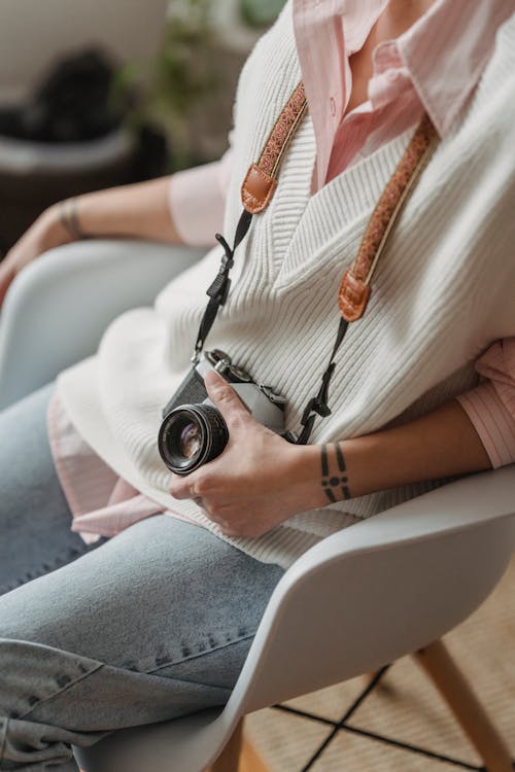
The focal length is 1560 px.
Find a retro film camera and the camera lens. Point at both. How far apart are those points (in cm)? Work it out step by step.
Retro film camera: pixel (205, 420), depth ≈ 123.2 cm
Camera lens: pixel (192, 437), depth ≈ 127.0 cm
Difference in the image plane ≈ 1.9 cm
Depth difference = 127.0 - 123.2 = 3.8 cm
Straight-line distance = sqrt(difference in the image plane^2 + depth difference^2) = sqrt(1.9^2 + 3.8^2) = 4.2 cm
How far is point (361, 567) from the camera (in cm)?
115.1
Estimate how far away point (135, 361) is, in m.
1.46
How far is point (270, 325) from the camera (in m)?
1.29
